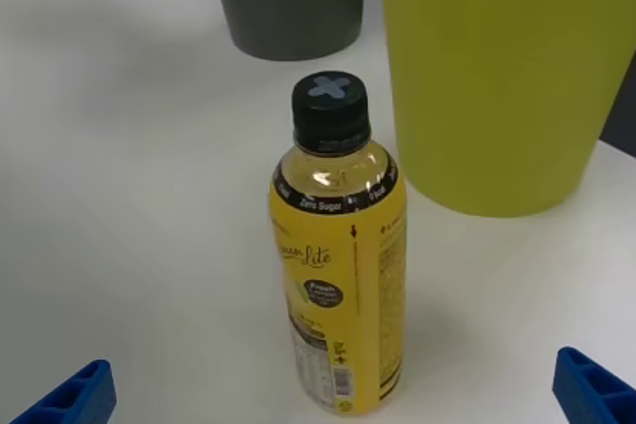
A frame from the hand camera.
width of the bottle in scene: 2.3 inches.
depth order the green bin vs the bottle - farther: The green bin.
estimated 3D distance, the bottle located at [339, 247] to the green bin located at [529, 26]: 7.3 inches.
